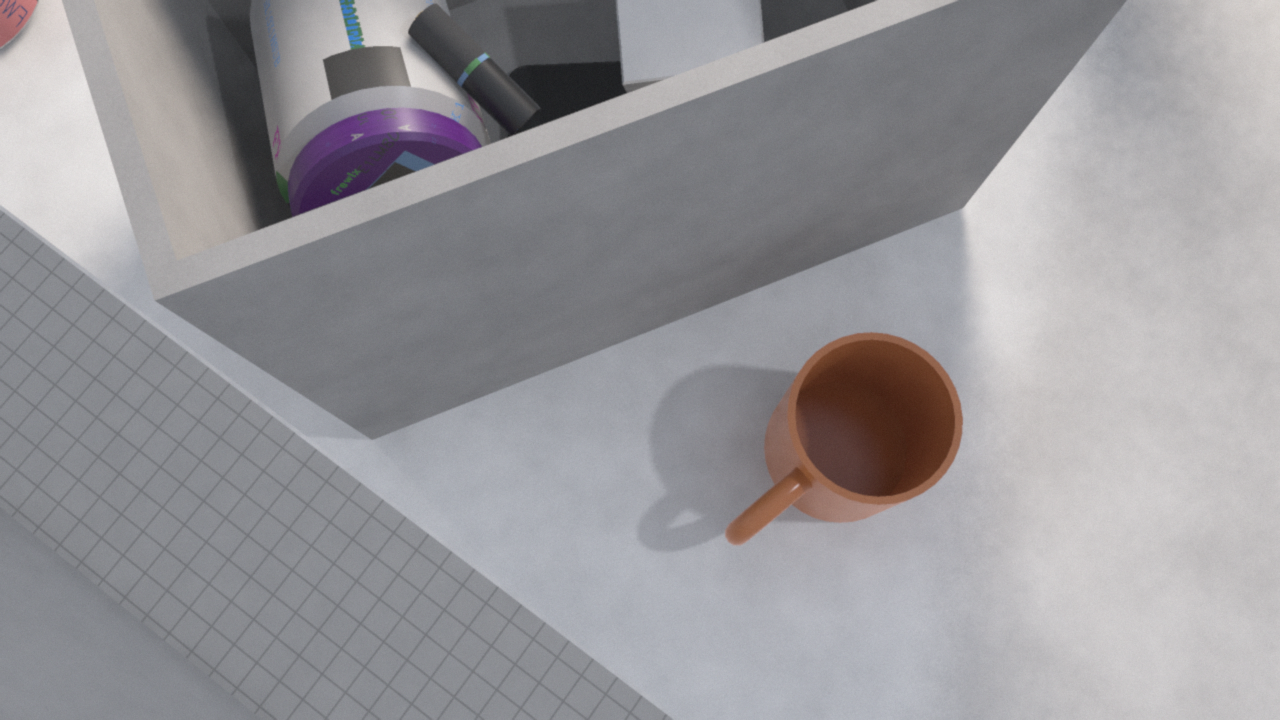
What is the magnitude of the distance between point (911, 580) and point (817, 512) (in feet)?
0.180

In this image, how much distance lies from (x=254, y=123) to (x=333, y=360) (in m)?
0.149

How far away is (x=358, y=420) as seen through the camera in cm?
44.1

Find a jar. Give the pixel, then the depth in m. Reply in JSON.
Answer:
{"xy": [354, 97], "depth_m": 0.341}

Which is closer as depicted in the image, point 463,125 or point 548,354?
point 463,125

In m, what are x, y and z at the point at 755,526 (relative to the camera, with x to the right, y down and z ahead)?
(0.045, 0.064, 0.407)

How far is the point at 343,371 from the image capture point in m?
0.375

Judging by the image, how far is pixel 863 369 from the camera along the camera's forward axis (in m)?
0.455

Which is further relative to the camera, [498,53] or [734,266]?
[498,53]

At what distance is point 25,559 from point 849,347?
3.465ft

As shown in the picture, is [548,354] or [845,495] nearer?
[845,495]

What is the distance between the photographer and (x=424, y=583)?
47.76 inches

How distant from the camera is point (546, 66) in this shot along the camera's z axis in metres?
0.512

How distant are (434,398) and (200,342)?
0.408 ft

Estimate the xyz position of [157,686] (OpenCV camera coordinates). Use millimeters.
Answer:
(-485, 328, 1057)

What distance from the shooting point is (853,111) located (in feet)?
1.090

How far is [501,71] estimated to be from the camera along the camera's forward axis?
14.16 inches

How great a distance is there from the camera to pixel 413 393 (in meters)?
0.436
